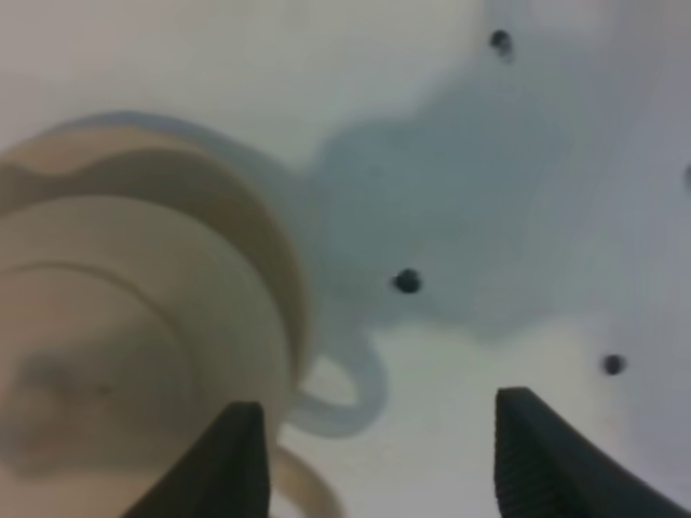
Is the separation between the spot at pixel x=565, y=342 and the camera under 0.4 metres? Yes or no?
Yes.

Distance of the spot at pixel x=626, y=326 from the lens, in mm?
200 millimetres.

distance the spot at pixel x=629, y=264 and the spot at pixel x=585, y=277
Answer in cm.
1.4 centimetres.

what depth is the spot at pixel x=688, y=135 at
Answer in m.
0.195 metres.

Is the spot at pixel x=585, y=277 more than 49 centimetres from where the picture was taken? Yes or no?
No.

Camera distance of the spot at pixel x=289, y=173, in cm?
18.9 centimetres.

